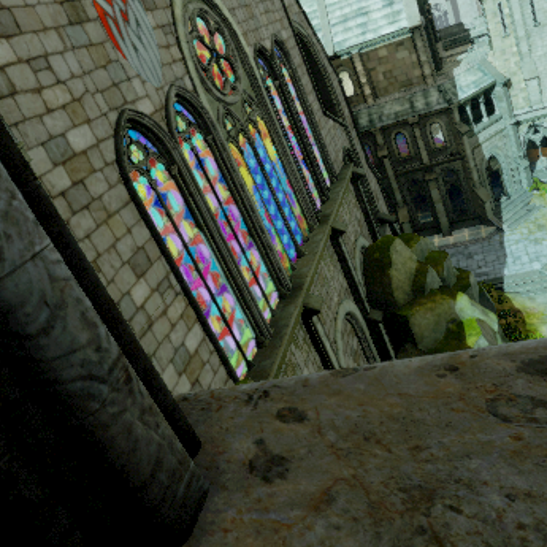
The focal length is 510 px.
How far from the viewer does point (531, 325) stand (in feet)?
85.2

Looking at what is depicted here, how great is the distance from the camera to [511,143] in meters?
34.1

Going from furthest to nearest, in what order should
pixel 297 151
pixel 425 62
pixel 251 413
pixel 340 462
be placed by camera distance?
pixel 425 62 → pixel 297 151 → pixel 251 413 → pixel 340 462

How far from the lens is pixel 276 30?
19.7m

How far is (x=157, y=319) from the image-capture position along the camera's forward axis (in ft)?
34.5

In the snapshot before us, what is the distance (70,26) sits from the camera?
960cm

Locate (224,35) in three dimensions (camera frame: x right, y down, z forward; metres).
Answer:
(-1.55, -7.56, 15.44)

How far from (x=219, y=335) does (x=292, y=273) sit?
17.6 m

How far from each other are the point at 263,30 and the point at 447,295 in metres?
13.6

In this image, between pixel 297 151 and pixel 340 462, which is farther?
pixel 297 151

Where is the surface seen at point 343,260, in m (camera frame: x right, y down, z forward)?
(2.84, -0.59, 20.18)

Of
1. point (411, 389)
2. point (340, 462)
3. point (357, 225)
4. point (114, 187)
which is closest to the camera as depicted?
point (340, 462)

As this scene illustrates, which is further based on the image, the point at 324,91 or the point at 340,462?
the point at 324,91

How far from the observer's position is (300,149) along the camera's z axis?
20.0 m

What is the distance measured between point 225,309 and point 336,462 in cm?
2544

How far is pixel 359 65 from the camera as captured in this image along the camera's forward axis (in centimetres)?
3232

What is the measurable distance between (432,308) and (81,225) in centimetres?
1573

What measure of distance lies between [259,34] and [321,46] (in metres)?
8.07

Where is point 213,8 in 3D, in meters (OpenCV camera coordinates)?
(-1.88, -8.29, 15.15)

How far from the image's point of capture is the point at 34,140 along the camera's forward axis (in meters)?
8.53

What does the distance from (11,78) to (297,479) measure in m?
9.01

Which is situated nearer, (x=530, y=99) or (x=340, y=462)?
(x=340, y=462)

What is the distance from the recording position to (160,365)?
10.4 metres
